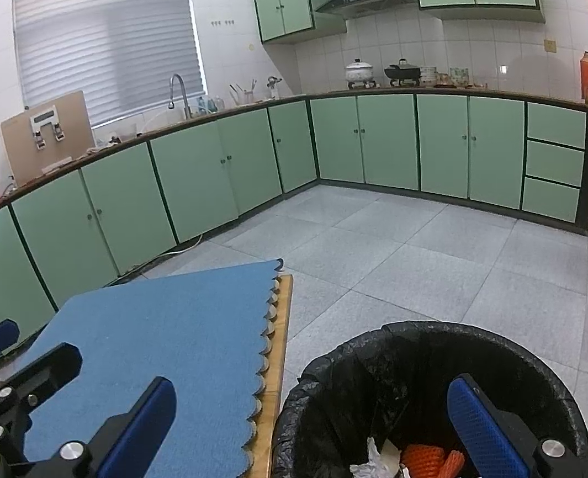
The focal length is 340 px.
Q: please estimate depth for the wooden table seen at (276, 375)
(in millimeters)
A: About 416 millimeters from the camera.
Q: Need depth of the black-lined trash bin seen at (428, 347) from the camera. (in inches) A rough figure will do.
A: The camera is 15 inches from the black-lined trash bin seen at (428, 347).
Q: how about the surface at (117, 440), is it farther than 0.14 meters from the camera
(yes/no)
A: no
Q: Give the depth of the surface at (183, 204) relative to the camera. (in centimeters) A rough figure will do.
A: Depth: 206 centimeters.
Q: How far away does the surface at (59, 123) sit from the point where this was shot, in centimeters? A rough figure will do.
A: Depth: 157 centimeters.
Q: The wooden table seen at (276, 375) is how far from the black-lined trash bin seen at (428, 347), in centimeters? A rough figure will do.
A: About 20 centimeters, straight-line.
